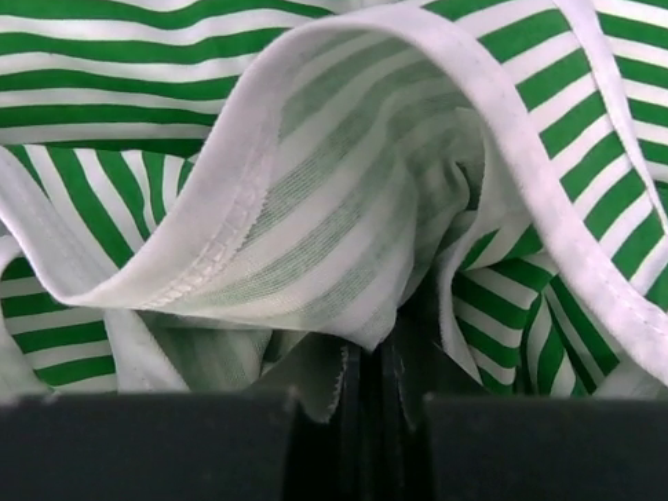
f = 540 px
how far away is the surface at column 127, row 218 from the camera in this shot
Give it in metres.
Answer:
0.12 metres.
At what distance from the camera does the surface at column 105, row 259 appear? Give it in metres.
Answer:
0.12 metres.
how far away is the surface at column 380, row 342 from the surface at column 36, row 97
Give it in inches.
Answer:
4 inches.
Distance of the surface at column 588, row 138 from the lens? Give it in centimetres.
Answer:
10 centimetres.
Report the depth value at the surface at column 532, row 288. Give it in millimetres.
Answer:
116 millimetres.
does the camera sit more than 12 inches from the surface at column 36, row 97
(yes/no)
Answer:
No.
